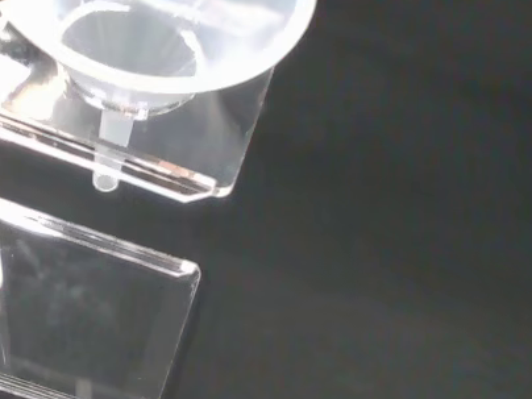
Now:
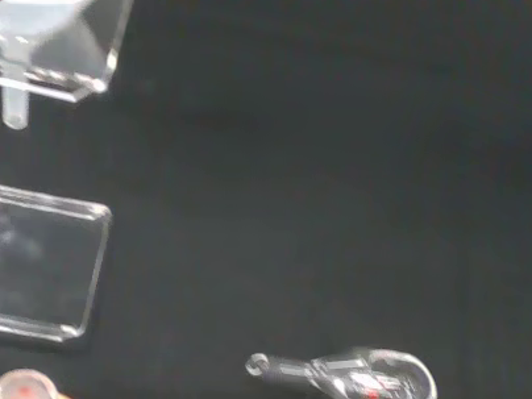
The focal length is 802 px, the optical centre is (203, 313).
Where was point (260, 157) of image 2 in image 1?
[383, 219]
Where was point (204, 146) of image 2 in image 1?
[319, 199]
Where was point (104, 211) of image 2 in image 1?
[194, 270]
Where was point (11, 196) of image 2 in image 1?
[87, 238]
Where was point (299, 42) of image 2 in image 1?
[446, 78]
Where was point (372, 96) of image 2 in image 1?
[524, 156]
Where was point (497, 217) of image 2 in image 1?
out of view
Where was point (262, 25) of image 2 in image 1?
[405, 51]
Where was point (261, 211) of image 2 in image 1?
[377, 289]
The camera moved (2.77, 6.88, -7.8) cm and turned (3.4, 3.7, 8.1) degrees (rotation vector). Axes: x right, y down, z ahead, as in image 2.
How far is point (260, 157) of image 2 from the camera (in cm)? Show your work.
Same point in image 1: (383, 219)
Lens distortion: small
Without the rotation = (383, 219) rotated by (-3.4, -3.7, -8.1) degrees = (317, 247)
Shift in y = 247 - 157 = 90 px
Pixels from centre = 247 - 313 = -66 px
Depth = (focal length × move down - pixels from centre × move ahead) / shift = (802 × 6.88 - (-66) × (-7.8)) / 90 = (5517.76 - 514.8) / 90 = 5002.96 / 90 = 55.6 cm
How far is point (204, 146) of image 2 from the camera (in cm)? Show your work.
Same point in image 1: (319, 199)
Lens distortion: small
Without the rotation = (319, 199) rotated by (-3.4, -3.7, -8.1) degrees = (252, 236)
Shift in y = 236 - 146 = 90 px
Pixels from centre = 236 - 313 = -77 px
Depth = (focal length × move down - pixels from centre × move ahead) / shift = (802 × 6.88 - (-77) × (-7.8)) / 90 = (5517.76 - 600.6) / 90 = 4917.16 / 90 = 54.6 cm
